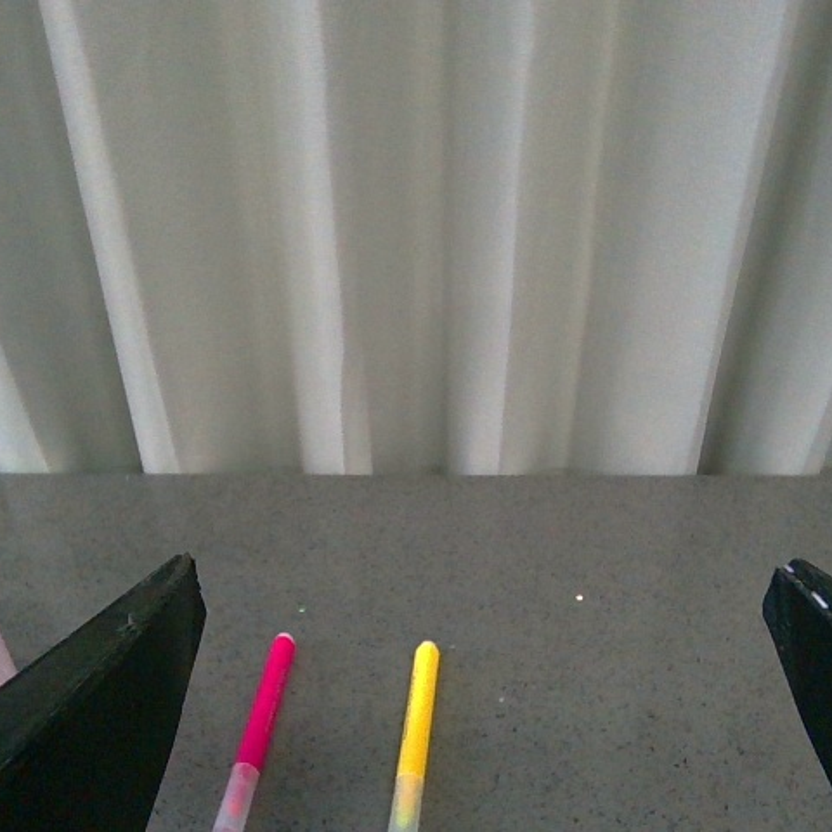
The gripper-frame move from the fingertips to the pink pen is 9.8 centimeters left, 28.0 centimeters down and 19.7 centimeters forward.
